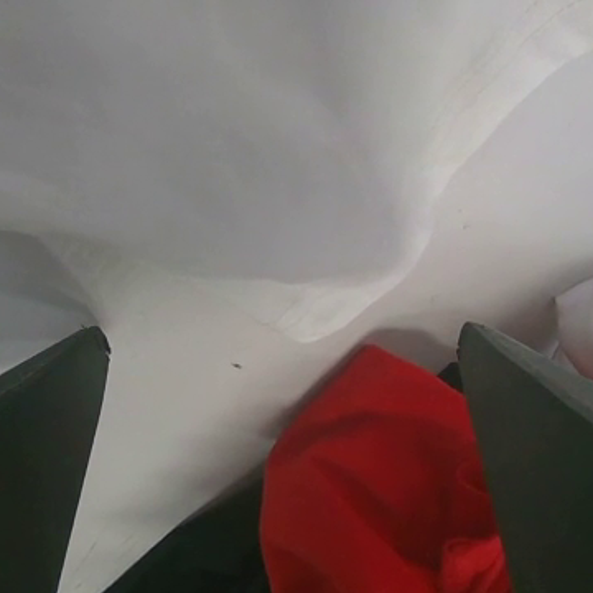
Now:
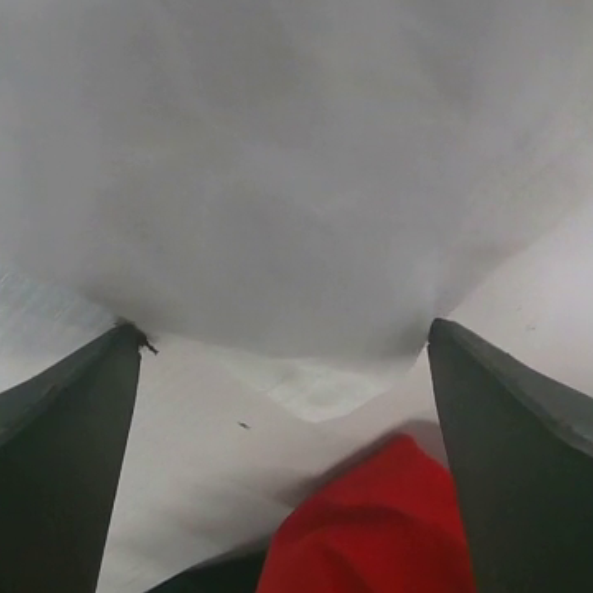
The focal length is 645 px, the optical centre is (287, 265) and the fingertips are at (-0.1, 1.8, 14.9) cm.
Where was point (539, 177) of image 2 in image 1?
[487, 89]
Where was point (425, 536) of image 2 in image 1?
[406, 426]
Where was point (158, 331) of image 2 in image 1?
[173, 282]
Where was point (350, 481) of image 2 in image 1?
[328, 397]
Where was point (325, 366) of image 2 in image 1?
[327, 286]
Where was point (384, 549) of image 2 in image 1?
[372, 447]
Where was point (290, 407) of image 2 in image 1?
[294, 330]
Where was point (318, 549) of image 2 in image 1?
[315, 463]
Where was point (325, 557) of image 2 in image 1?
[322, 468]
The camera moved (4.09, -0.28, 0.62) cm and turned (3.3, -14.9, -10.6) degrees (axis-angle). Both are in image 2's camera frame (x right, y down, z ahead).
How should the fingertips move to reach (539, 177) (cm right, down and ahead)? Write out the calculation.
Match in image 1: (487, 89)
Lens distortion: small
Corrected for the turn = (487, 89) rotated by (-3.3, 14.9, 10.6) degrees = (718, 169)
Shift in x = 718 - 539 = 179 px
Pixels from centre = 718 - 287 = 431 px
Depth = (focal length · move right - pixels from centre · move ahead) / shift = (645 · 4.09 - 431 · 0.62) / 179 = (2638.05 - 267.22) / 179 = 2370.83 / 179 = 13.2 cm
Right of the camera = (x - centre x) · depth / focal length = (539 - 287) · 13.2 / 645 = 5.2 cm
Down from the camera = (y - centre y) · depth / focal length = (177 - 265) · 13.2 / 645 = -1.8 cm
From the fingertips = (right, down, depth) - fingertips = (5.2, -1.8, 13.2) - (-0.1, 1.8, 14.9) = (5.3, -3.6, -1.7) cm
Between the fingers? no
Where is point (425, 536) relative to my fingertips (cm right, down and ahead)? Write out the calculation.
Match in image 1: (406, 426)
Lens distortion: small
Corrected for the turn = (406, 426) rotated by (-3.3, 14.9, 10.6) degrees = (555, 519)
Shift in x = 555 - 425 = 130 px
Pixels from centre = 555 - 287 = 268 px
Depth = (focal length · move right - pixels from centre · move ahead) / shift = (645 · 4.09 - 268 · 0.62) / 130 = (2638.05 - 166.16) / 130 = 2471.89 / 130 = 19.0 cm
Right of the camera = (x - centre x) · depth / focal length = (425 - 287) · 19.0 / 645 = 4.1 cm
Down from the camera = (y - centre y) · depth / focal length = (536 - 265) · 19.0 / 645 = 8.0 cm
From the fingertips = (right, down, depth) - fingertips = (4.1, 8.0, 19.0) - (-0.1, 1.8, 14.9) = (4.2, 6.2, 4.1) cm
Between the fingers? no
